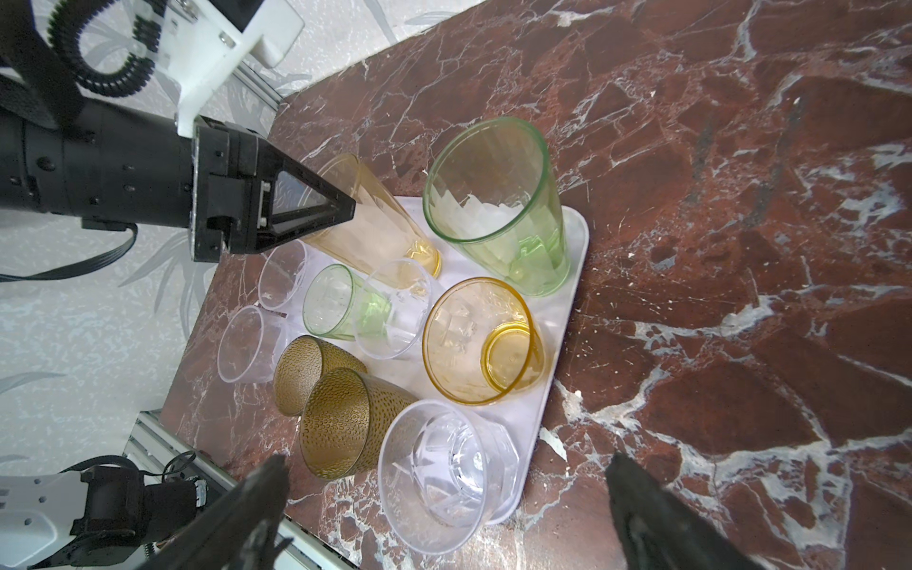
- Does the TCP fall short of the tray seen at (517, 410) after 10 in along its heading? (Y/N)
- N
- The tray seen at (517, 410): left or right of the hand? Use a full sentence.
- In the photo, the tray seen at (517, 410) is found to the right of the gripper.
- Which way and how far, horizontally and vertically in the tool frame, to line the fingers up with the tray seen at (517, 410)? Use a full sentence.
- Aligning the claw with the tray seen at (517, 410) in the gripper's own frame takes 2.4 in right and 5.0 in down.
